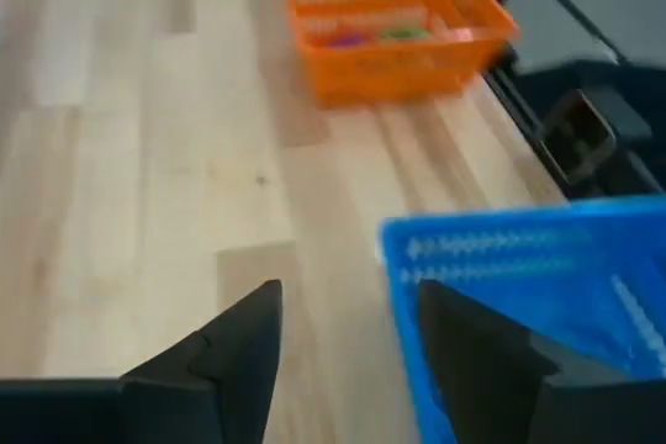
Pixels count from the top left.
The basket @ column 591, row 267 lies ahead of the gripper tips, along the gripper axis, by 10.6 centimetres.
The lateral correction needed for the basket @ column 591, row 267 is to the right.
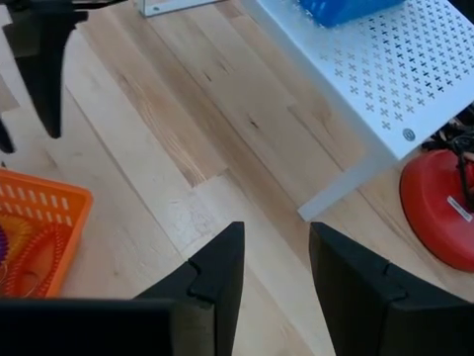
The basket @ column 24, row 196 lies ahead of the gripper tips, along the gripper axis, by 10.7 centimetres.
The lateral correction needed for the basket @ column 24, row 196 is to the left.
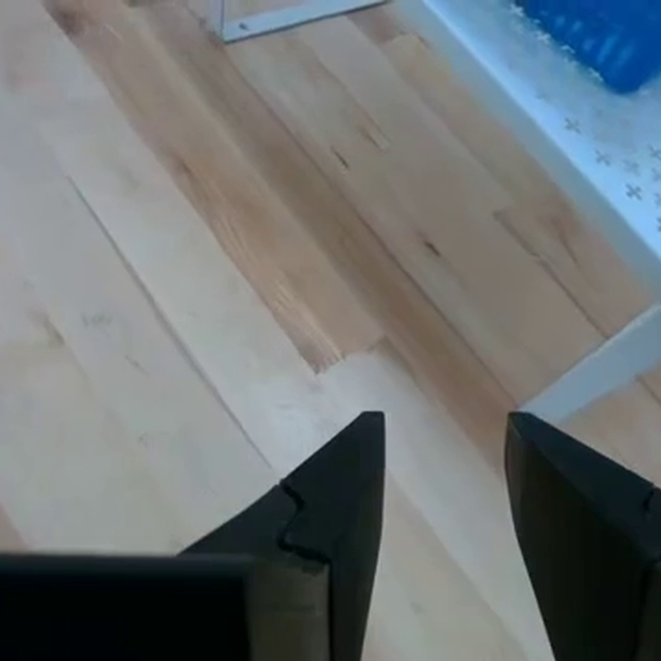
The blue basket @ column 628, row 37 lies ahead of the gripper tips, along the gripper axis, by 13.9 centimetres.
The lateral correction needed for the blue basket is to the right.
